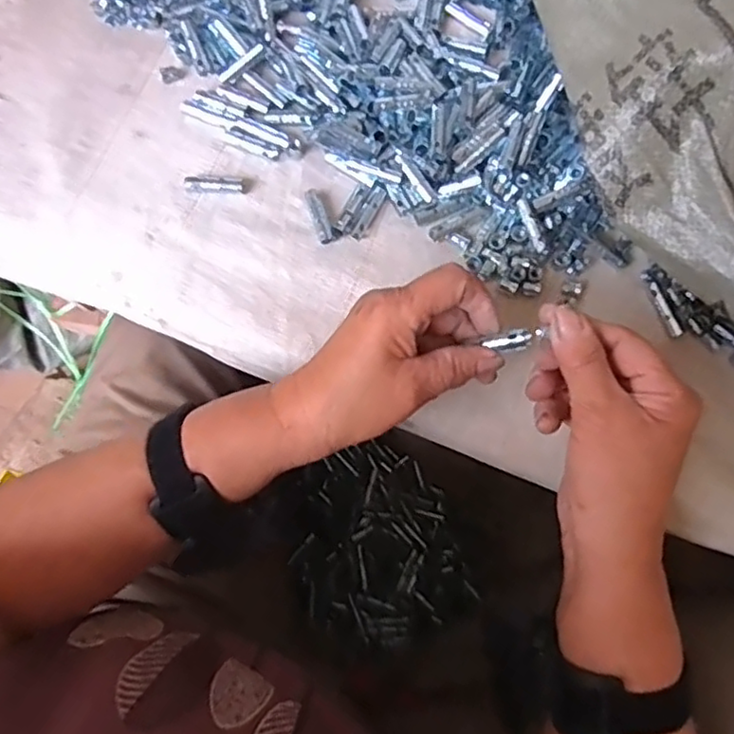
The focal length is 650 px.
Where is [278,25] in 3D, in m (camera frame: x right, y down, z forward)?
(-0.068, -0.265, 0.489)

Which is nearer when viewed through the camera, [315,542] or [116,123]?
[116,123]

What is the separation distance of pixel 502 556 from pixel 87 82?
22.81 inches

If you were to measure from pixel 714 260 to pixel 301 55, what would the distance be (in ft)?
1.071

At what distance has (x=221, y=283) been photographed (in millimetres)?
458

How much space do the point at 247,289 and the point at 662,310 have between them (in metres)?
0.290

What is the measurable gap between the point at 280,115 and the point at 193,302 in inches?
6.11

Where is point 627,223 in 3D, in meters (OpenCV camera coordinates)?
(0.169, -0.094, 0.413)

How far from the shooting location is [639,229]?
16.16 inches

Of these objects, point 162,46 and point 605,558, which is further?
point 162,46

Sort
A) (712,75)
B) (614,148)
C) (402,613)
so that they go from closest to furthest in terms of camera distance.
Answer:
(712,75)
(614,148)
(402,613)

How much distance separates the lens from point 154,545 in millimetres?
371

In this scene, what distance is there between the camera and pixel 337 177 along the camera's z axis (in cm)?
47.4

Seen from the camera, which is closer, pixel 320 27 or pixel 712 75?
pixel 712 75

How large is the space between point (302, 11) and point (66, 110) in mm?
194

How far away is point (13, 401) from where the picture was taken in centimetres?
88.8

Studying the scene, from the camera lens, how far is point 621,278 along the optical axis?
1.508 ft

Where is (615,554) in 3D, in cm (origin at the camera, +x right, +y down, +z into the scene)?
(12.1, 9.0, 32.1)

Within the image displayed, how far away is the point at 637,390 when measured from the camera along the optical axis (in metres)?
0.332

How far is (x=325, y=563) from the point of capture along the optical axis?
27.54 inches

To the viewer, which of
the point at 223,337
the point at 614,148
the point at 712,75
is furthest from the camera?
the point at 223,337

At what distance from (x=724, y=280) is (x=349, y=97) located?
28.5cm

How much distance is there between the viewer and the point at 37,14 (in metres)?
0.495
